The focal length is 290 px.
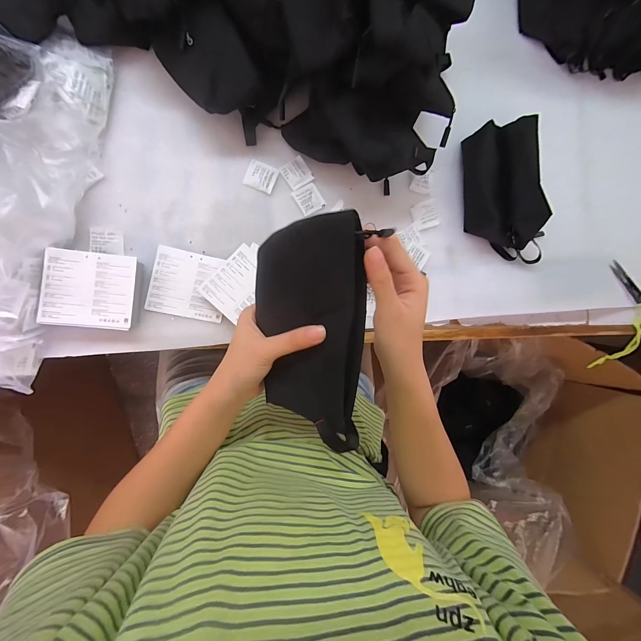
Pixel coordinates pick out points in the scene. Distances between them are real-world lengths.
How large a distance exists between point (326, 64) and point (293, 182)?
0.14 meters

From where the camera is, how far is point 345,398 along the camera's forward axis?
0.26 m

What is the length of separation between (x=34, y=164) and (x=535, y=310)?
2.391ft

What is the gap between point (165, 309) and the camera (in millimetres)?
391

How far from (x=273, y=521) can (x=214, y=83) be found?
0.47 m

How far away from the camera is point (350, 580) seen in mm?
196

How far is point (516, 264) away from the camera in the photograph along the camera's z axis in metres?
0.48

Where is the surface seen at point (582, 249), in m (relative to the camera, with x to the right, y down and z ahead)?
(0.471, -0.127, 0.517)

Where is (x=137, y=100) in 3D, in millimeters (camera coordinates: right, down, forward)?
(-247, -297, 388)

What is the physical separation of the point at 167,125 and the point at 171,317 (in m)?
0.27

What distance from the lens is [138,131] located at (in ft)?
1.28

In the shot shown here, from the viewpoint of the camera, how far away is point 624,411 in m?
0.81

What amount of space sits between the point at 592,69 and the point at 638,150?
0.17 m

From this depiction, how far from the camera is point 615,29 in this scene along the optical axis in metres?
0.47

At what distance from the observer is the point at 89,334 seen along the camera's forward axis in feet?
1.25

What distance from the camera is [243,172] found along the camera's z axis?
0.41 m

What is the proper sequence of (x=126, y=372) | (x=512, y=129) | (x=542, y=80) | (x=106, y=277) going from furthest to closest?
(x=126, y=372), (x=542, y=80), (x=512, y=129), (x=106, y=277)

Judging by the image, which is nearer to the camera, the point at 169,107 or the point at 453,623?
the point at 453,623

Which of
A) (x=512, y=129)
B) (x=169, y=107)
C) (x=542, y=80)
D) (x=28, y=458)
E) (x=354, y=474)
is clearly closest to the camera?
(x=354, y=474)

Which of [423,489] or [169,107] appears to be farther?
[169,107]

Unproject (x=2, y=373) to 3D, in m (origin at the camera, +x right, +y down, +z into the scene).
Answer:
(-0.366, 0.061, 0.330)

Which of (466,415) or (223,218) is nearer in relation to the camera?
(223,218)

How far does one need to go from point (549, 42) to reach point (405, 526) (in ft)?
2.53
